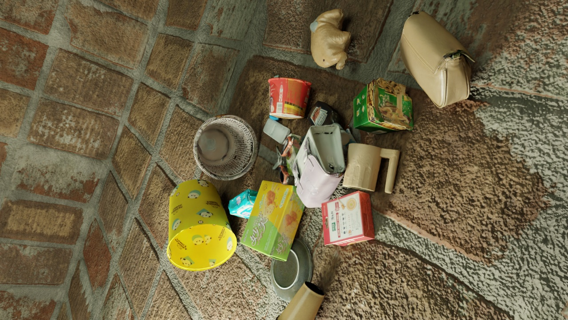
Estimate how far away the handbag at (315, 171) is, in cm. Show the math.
Endpoints: (309, 127), (320, 206)
Actual size ≈ 20.5 cm
Size in pixels = sqrt((320 - 309)^2 + (206 - 127)^2) = 80 px
Focal length ≈ 410 px
Depth = focal length * actual size / size in pixels = 410 * 20.5 / 80 = 105.1 cm
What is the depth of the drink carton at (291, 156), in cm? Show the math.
Endpoints: (299, 135), (288, 171)
Actual size ≈ 11.3 cm
Size in pixels = sqrt((299 - 288)^2 + (171 - 135)^2) = 38 px
Depth = focal length * actual size / size in pixels = 410 * 11.3 / 38 = 121.9 cm
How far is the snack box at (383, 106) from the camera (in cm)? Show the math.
Endpoints: (353, 106), (412, 106)
Actual size ≈ 14.3 cm
Size in pixels = 412 - 353 = 59 px
Depth = focal length * actual size / size in pixels = 410 * 14.3 / 59 = 99.4 cm
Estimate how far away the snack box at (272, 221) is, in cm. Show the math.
Endpoints: (288, 184), (263, 254)
Actual size ≈ 21.7 cm
Size in pixels = sqrt((288 - 263)^2 + (254 - 184)^2) = 74 px
Depth = focal length * actual size / size in pixels = 410 * 21.7 / 74 = 120.2 cm
